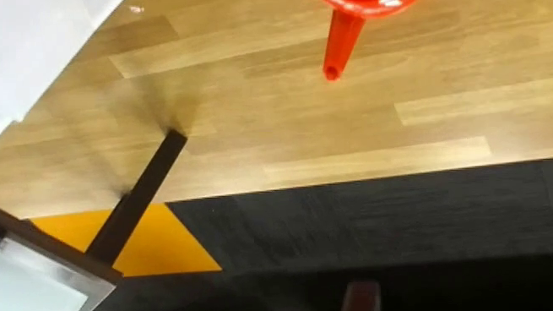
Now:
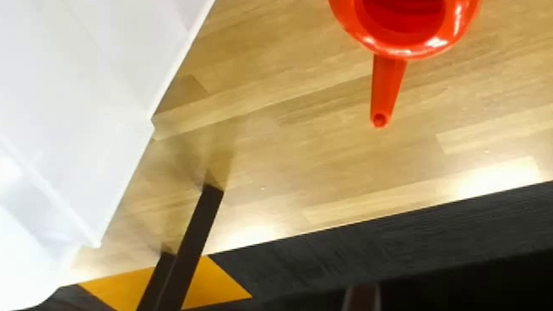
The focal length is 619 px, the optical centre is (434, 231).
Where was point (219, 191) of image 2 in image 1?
[182, 137]
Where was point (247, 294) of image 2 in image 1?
[217, 266]
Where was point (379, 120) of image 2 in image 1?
[331, 73]
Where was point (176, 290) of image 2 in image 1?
[124, 222]
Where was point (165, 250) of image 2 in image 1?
[125, 192]
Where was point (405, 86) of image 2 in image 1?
[365, 50]
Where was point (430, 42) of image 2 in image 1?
[383, 0]
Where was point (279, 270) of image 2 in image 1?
[251, 245]
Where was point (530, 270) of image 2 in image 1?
[498, 274]
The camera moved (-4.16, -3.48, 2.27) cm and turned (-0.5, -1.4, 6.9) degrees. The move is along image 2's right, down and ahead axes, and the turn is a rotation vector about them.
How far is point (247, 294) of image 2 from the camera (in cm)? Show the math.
Same point in image 1: (217, 266)
Lens distortion: small
Without the rotation = (217, 266) rotated by (0.5, 1.4, -6.9) degrees = (239, 285)
Parallax in y = 285 - 294 = -9 px, too small to triangulate
Depth by eye ~ 247.6 cm
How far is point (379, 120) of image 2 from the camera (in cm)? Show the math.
Same point in image 1: (331, 73)
Lens distortion: small
Without the rotation = (331, 73) rotated by (0.5, 1.4, -6.9) degrees = (328, 81)
Parallax in x = 328 - 379 = -51 px
Pixels from centre = 328 - 434 = -106 px
Depth = (focal length * move right - pixels from centre * move ahead) / parallax = (619 * (-4.16) - (-106) * 2.27) / (-51) = (-2575.04 - (-240.62)) / (-51) = -2334.42 / (-51) = 45.8 cm
